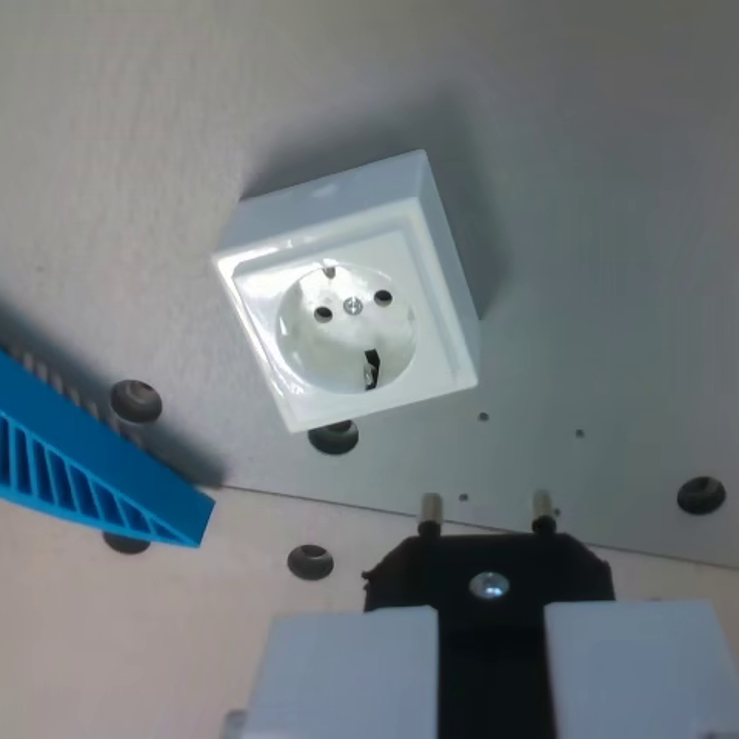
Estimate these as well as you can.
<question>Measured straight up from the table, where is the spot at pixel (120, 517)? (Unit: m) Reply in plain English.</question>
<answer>It's 0.030 meters up.</answer>
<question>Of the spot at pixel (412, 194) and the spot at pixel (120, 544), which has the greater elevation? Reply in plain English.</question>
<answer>The spot at pixel (412, 194) is higher.</answer>
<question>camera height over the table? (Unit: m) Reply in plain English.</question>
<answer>It's 0.291 meters up.</answer>
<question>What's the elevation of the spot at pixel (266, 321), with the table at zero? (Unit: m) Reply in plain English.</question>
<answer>Its height is 0.049 meters.</answer>
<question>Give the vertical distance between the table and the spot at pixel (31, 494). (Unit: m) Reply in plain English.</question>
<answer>It's 0.035 meters up.</answer>
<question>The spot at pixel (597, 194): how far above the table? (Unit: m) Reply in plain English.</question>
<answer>It's 0.000 meters up.</answer>
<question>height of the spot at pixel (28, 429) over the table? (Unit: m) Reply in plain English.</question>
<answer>Its height is 0.035 meters.</answer>
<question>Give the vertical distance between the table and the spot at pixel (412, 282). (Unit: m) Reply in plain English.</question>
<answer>It's 0.050 meters up.</answer>
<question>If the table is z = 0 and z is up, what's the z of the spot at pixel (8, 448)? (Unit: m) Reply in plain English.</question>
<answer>It's 0.029 meters up.</answer>
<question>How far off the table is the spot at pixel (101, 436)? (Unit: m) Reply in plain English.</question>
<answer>It's 0.016 meters up.</answer>
